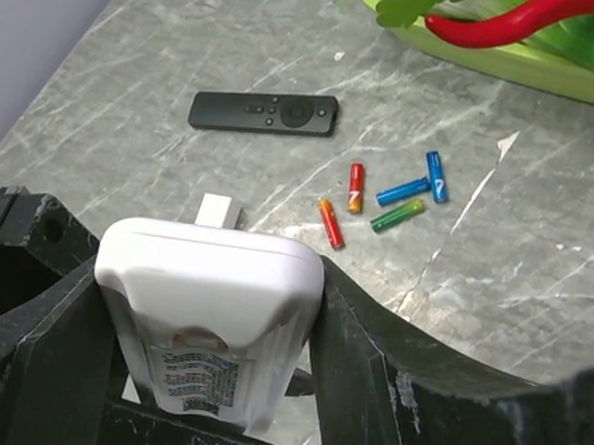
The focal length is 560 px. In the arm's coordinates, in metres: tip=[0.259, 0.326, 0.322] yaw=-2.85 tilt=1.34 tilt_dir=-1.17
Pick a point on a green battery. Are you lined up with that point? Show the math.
Green battery: at (410, 209)
Where the gripper would land, going straight down: (211, 267)
Error right in the picture ≈ 0.026 m
Error up in the picture ≈ 0.135 m
Picture right, in the arm's axes = (cos(yaw), sin(yaw)) = (cos(-2.85), sin(-2.85)) = (-0.958, -0.287)
Picture up, in the arm's axes = (-sin(yaw), cos(yaw)) = (0.287, -0.958)
Move = error right × picture right + error up × picture up = 0.026 × (-0.958, -0.287) + 0.135 × (0.287, -0.958) = (0.014, -0.137) m
New position = tip + move = (0.259, 0.326) + (0.014, -0.137) = (0.273, 0.189) m
Distance to move = √(0.014² + (-0.137)²) = 0.138 m
Lined up (within 0.02 m)? 0.138 ≥ 0.02, so no
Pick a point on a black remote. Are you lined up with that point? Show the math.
Black remote: at (259, 113)
Where the gripper would land, going straight down: (211, 267)
Error right in the picture ≈ -0.097 m (measured parallel to the ground, though from here the point appears right of the landing spot)
Error up in the picture ≈ 0.254 m
Picture right, in the arm's axes = (cos(yaw), sin(yaw)) = (cos(-2.85), sin(-2.85)) = (-0.958, -0.287)
Picture up, in the arm's axes = (-sin(yaw), cos(yaw)) = (0.287, -0.958)
Move = error right × picture right + error up × picture up = -0.097 × (-0.958, -0.287) + 0.254 × (0.287, -0.958) = (0.166, -0.215) m
New position = tip + move = (0.259, 0.326) + (0.166, -0.215) = (0.425, 0.111) m
Distance to move = √(0.166² + (-0.215)²) = 0.272 m
Lined up (within 0.02 m)? 0.272 ≥ 0.02, so no
